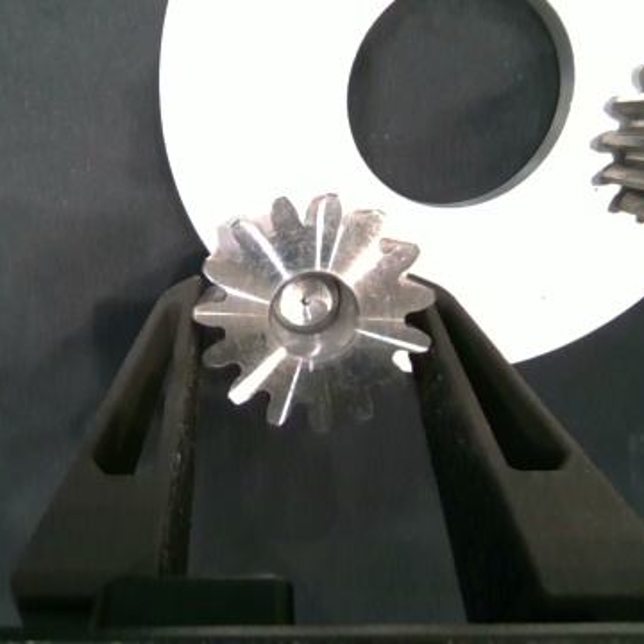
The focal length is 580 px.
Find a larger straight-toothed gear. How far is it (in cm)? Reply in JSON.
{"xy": [313, 296], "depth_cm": 10.1}
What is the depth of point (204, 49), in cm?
13.2
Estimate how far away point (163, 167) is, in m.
0.148
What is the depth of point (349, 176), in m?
0.143
